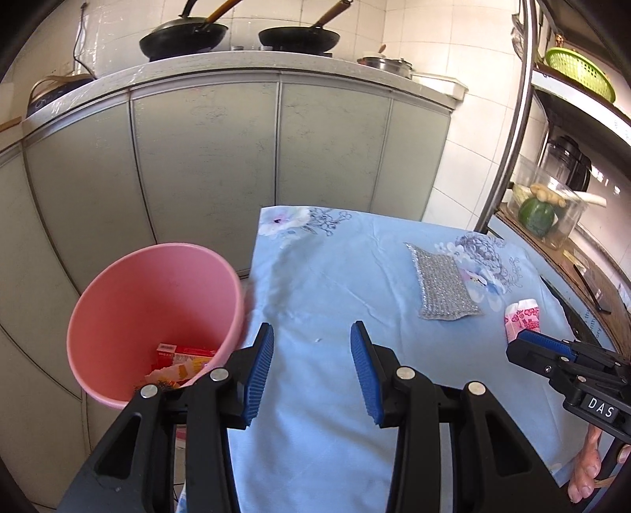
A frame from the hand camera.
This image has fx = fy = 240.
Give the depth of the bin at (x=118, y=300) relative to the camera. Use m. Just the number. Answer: 0.254
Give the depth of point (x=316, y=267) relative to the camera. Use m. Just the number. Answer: 0.297
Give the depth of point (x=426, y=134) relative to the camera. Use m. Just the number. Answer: 0.820
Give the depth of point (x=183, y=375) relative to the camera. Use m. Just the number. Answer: 0.321
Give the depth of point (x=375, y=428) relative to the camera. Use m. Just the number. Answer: 0.159
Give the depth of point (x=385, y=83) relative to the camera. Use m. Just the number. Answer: 0.602
